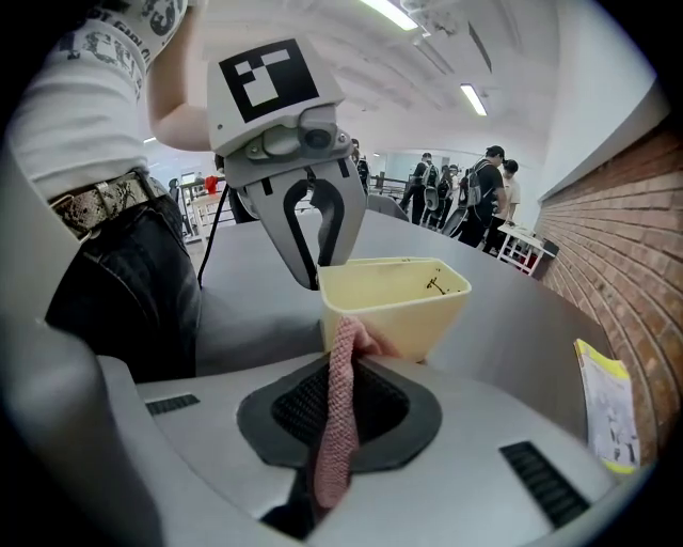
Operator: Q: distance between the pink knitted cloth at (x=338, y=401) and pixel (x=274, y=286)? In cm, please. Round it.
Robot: 23 cm.
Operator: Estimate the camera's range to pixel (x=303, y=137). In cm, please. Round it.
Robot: 9 cm.
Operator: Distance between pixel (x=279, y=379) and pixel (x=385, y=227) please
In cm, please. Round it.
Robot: 67 cm.
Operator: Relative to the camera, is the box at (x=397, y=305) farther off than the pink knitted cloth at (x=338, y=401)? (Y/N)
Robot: Y.
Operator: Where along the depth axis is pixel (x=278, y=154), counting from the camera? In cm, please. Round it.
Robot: 9 cm.
